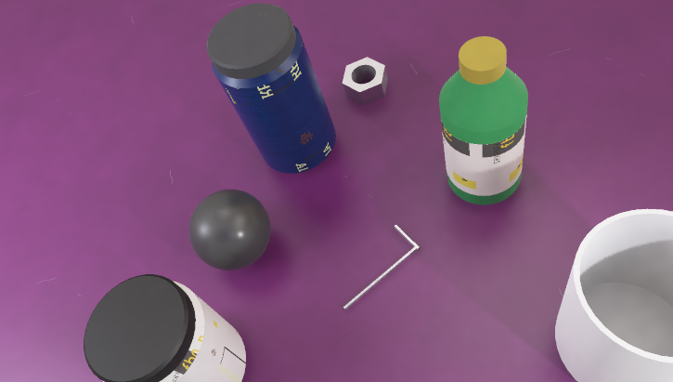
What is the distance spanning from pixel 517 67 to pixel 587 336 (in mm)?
292

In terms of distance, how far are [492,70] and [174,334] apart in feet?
0.854

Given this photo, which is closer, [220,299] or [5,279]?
[220,299]

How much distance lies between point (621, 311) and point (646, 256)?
0.176ft

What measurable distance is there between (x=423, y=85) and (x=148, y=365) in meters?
0.352

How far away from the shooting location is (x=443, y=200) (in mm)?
491

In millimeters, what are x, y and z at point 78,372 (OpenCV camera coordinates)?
(-215, 151, 483)

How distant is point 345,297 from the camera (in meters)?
0.465

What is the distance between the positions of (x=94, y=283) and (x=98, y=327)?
160mm

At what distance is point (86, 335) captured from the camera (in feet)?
1.235

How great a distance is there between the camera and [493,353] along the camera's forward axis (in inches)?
16.52

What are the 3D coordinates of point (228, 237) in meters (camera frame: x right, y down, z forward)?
(-0.083, 0.036, 0.448)

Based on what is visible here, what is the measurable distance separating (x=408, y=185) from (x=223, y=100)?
8.93 inches

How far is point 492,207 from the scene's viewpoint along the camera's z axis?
0.478 m

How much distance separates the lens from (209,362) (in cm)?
39.1

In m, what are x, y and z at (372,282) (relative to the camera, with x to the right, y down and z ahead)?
(0.029, 0.073, 0.465)

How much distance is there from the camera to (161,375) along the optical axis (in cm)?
36.0

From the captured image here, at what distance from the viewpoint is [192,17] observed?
68.9cm

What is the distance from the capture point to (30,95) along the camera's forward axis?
0.681 metres
